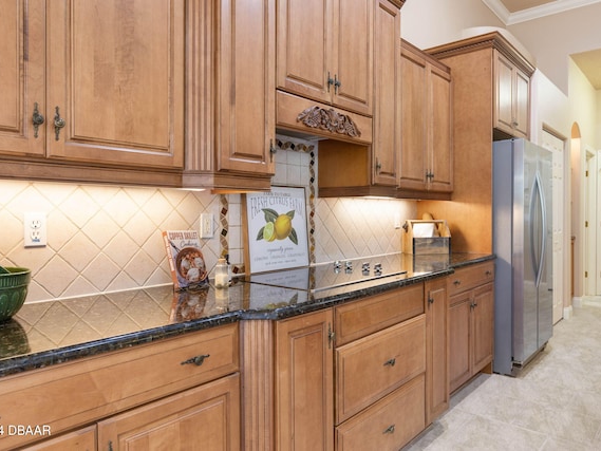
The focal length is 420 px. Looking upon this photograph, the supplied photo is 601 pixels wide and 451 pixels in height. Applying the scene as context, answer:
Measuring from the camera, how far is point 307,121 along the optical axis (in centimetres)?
205

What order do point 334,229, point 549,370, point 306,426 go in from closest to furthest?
1. point 306,426
2. point 334,229
3. point 549,370

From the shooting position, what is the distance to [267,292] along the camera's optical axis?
1771 millimetres

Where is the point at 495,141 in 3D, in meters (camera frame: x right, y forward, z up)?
(1.68, 3.64, 0.73)

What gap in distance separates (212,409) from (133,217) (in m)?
0.87

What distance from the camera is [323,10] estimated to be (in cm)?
212

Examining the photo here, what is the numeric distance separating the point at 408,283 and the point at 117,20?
1665 mm

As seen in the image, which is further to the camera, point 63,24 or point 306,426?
point 306,426

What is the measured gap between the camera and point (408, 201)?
355cm

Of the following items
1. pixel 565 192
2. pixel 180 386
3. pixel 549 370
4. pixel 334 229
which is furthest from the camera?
pixel 565 192

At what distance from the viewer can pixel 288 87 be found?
196cm

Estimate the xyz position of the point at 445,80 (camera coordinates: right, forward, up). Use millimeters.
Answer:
(1138, 3331, 1138)

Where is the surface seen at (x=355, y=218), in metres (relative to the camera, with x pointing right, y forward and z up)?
(0.39, 2.98, 0.05)

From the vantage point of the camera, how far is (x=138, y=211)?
5.93ft

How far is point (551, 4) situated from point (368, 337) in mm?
5486

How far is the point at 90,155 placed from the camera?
53.6 inches

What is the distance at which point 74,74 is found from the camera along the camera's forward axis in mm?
1320

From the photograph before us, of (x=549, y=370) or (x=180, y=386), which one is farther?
(x=549, y=370)

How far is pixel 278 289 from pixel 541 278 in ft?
8.67

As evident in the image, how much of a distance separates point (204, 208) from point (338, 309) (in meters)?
0.82

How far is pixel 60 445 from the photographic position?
1.03 m

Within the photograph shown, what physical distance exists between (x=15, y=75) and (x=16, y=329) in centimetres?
71
